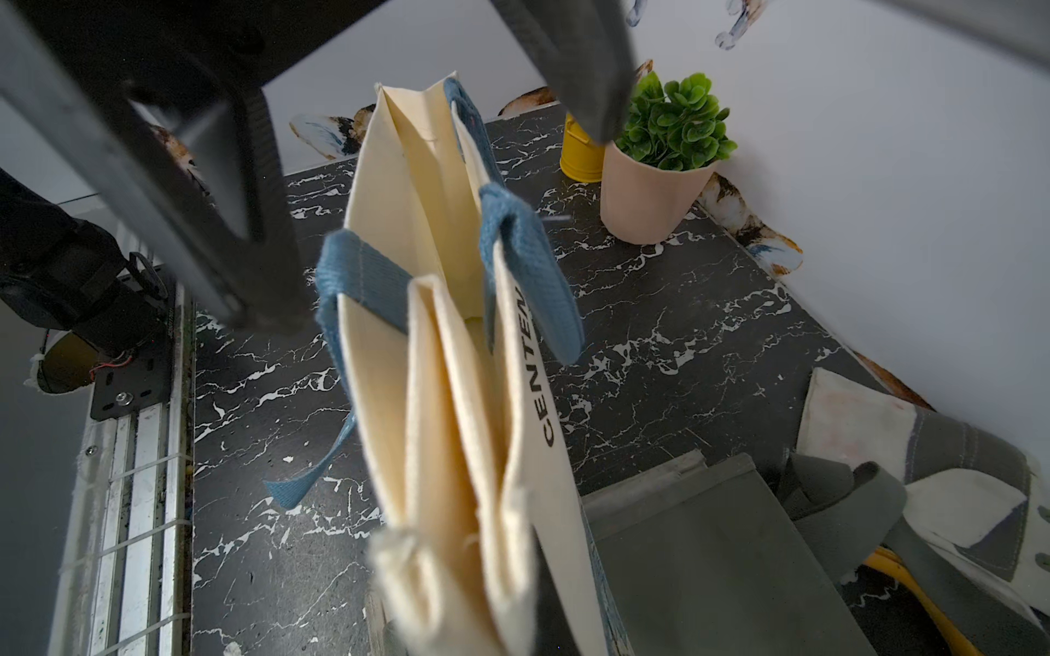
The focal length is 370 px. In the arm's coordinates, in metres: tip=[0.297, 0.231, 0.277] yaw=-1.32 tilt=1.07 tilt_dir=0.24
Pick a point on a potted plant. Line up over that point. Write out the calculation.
Potted plant: at (659, 188)
Going straight down, the gripper lands at: (505, 587)
Error right in the image ≈ 0.168 m
Error up in the image ≈ 0.352 m
Image right, in the arm's axes = (cos(yaw), sin(yaw)) = (cos(-1.32), sin(-1.32)) = (0.248, -0.969)
Image up, in the arm's axes = (-sin(yaw), cos(yaw)) = (0.969, 0.248)
Move = error right · image right + error up · image up = 0.168 · (0.248, -0.969) + 0.352 · (0.969, 0.248) = (0.383, -0.075) m
Target = tip + move = (0.297, 0.231) + (0.383, -0.075) = (0.680, 0.156) m
Distance to move = √(0.383² + (-0.075)²) = 0.390 m
Lined up before the move (within 0.02 m)? 0.390 ≥ 0.02, so no
